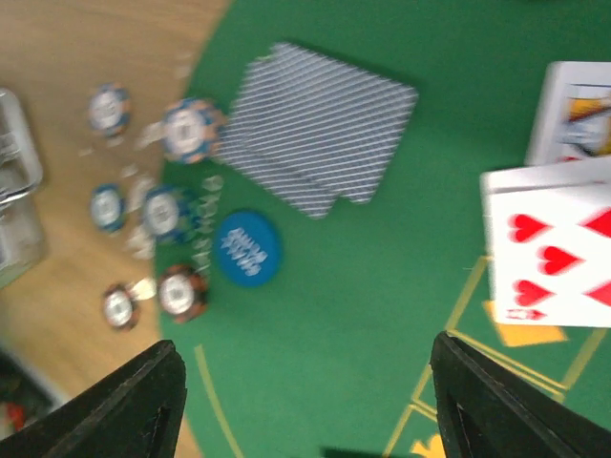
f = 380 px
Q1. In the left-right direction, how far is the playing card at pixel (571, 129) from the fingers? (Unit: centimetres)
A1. right 11.1

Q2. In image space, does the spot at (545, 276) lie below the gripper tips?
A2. no

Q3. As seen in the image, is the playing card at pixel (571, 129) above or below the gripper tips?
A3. above

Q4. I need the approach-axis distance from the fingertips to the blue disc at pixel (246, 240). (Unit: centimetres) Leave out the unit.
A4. 13.6

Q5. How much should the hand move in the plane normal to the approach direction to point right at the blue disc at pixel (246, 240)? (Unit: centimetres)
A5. left 3.8, then down 3.8

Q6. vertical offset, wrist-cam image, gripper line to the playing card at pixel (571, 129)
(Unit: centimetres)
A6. up 4.1

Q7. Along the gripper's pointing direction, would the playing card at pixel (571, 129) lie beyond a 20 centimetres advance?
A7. no

